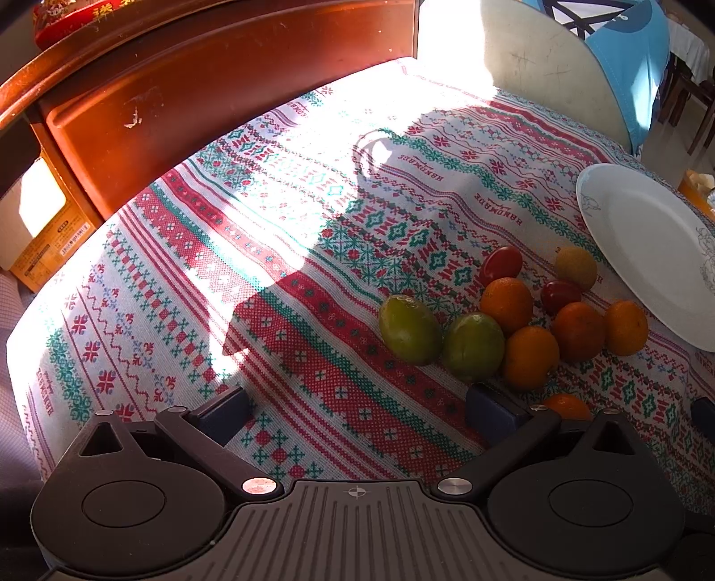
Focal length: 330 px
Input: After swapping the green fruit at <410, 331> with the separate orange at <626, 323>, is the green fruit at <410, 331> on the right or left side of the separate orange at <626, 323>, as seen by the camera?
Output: right
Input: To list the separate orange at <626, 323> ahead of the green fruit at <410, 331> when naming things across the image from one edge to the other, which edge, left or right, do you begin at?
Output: right
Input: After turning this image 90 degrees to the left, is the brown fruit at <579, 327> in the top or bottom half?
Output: top
